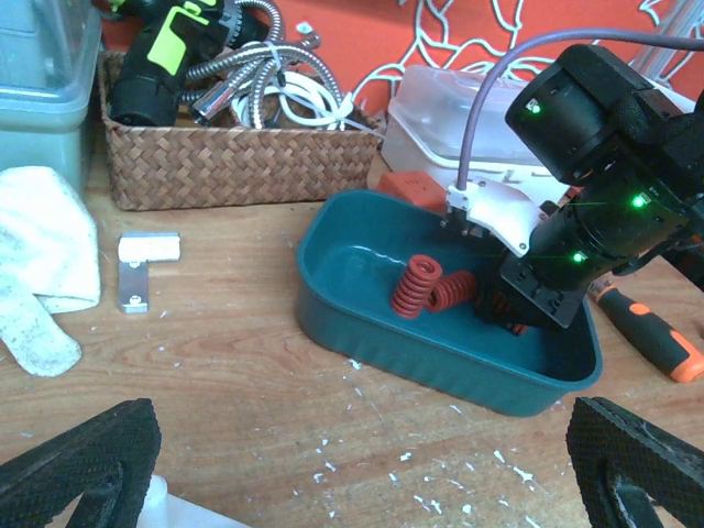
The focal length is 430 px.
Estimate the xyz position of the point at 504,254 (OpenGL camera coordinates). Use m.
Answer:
(0.116, 0.012, -0.343)

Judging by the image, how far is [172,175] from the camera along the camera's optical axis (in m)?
0.381

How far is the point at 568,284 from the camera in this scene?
0.311 m

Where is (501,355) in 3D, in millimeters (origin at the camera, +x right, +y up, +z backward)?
(127, -77, -383)

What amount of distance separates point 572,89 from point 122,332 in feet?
1.103

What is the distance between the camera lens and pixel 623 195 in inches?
9.87

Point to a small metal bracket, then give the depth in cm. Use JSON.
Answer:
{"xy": [141, 264], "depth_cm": 34.2}

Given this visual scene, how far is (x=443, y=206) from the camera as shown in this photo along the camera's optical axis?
45.2cm

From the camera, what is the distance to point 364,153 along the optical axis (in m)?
0.458

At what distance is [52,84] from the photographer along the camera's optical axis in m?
0.292

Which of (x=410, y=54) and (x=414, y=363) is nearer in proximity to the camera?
(x=414, y=363)

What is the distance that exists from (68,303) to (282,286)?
158mm

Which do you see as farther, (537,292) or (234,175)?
(234,175)

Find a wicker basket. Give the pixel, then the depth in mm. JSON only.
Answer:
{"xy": [242, 165], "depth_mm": 404}

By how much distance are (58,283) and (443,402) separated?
29.1cm

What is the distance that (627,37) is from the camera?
288 mm

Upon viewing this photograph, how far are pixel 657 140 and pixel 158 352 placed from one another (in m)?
0.335

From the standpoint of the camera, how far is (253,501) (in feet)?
0.803

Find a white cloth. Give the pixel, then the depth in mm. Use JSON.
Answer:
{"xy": [44, 264], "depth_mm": 289}

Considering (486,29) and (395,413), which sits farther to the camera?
(486,29)
